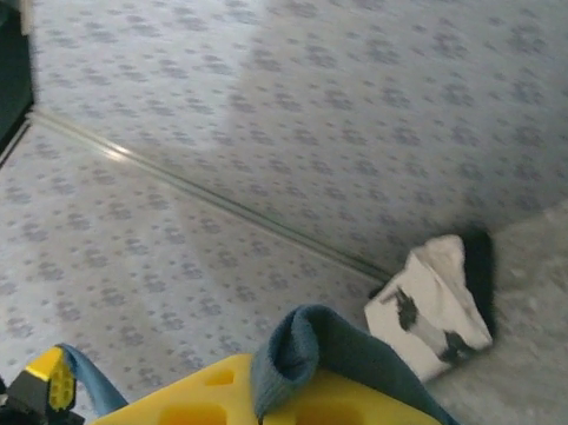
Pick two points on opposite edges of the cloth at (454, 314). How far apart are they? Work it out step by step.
Physical size ≈ 20.6 cm
Edges: (404, 268), (488, 345)
Size in pixels = √((488 - 404)² + (345 - 268)²) = 114 px
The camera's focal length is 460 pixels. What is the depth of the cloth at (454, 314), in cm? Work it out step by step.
Depth = focal length · physical size / size in pixels = 460 · 20.6 / 114 = 83.1 cm
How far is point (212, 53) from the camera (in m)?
0.721
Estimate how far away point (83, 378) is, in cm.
50.0
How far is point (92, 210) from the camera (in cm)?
96.8
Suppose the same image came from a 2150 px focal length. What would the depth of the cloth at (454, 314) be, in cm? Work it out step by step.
Depth = focal length · physical size / size in pixels = 2150 · 20.6 / 114 = 388.5 cm
